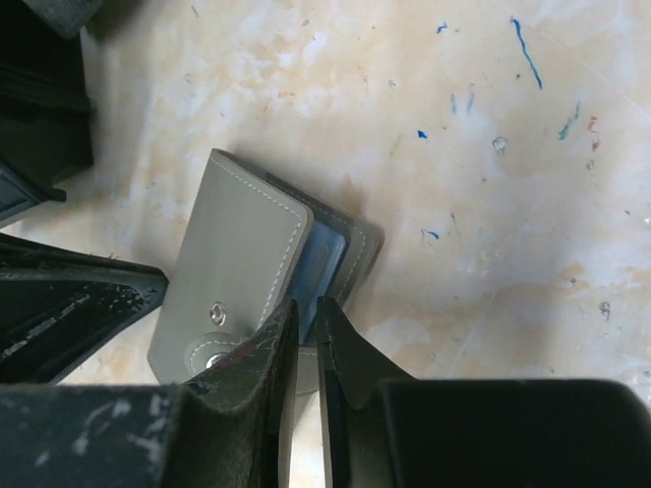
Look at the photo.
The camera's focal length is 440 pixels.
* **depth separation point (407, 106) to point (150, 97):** 7.1 centimeters
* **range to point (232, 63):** 19.5 centimeters
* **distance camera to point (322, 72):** 17.1 centimeters
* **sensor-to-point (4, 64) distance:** 21.1 centimeters
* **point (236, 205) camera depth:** 16.1 centimeters
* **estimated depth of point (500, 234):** 13.8 centimeters
